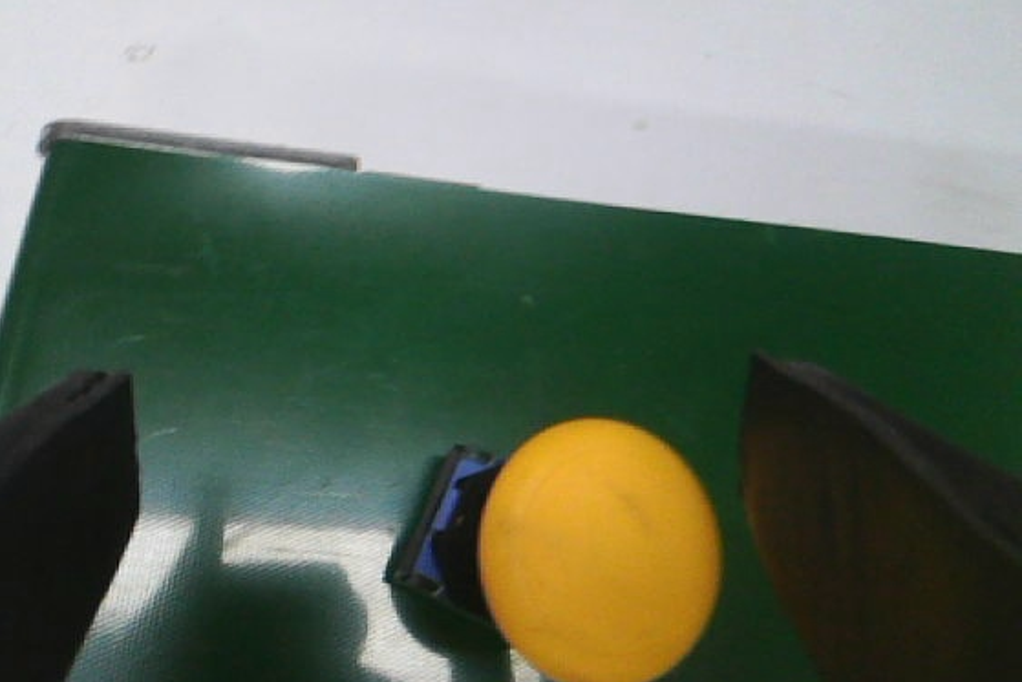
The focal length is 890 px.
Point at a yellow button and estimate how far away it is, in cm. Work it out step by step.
Pixel: (600, 554)
Opposite edges: (478, 554), (721, 554)
Size in the image = 721 − 478 = 243 px
True size ≈ 3.7 cm
Depth = focal length × true size / size in the image = 890 × 3.7 / 243 = 13.6 cm
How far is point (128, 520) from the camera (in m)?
0.099
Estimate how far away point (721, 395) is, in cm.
22.2
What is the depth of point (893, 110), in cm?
34.5
